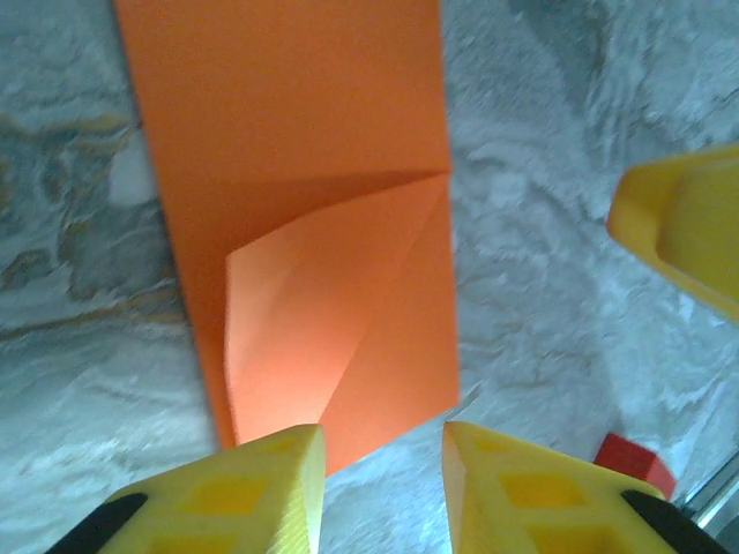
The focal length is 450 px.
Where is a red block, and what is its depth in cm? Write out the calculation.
Pixel: (619, 455)
Endpoints: (602, 447), (676, 483)
Size in the image = √((676 − 602)² + (483 − 447)²) = 82 px
Real size ≈ 5.5 cm
Distance = focal length × real size / size in the image = 450 × 5.5 / 82 = 30.2 cm
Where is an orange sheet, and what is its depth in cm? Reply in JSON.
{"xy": [293, 114], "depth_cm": 12.5}
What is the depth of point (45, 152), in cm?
9.4
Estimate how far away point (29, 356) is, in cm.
9.9
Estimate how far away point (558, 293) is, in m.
0.224
